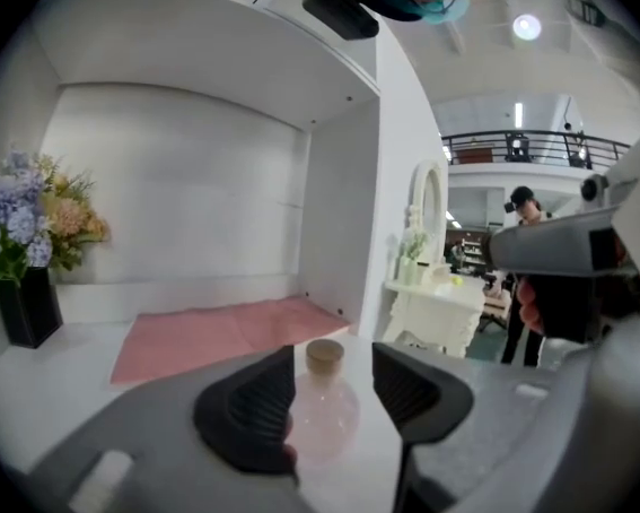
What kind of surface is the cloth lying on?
A white shelf or tabletop

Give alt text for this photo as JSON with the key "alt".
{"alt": "Gripper jaws around a clear round bottle with a cork-like top, near a pink cloth and a vase of flowers"}

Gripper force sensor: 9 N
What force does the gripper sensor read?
The gripper force sensor reads 9 N.

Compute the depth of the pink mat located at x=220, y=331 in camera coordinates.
around 11.9 in

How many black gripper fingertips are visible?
Two fingertips

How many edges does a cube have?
A cube has 12 edges.

